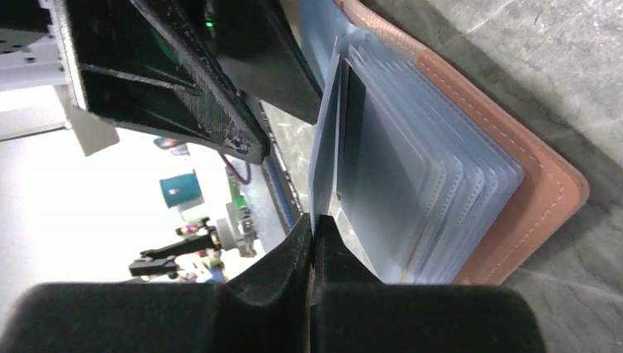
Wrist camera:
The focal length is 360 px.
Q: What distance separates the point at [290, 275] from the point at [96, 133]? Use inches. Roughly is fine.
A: 44 inches.
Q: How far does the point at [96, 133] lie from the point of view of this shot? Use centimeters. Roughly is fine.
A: 103 centimeters.
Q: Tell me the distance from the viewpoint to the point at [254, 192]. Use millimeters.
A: 671 millimeters.
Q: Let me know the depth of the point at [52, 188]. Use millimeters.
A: 2975 millimeters.
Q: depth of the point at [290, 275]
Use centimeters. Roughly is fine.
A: 8 centimeters.
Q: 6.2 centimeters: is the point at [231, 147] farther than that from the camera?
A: Yes.
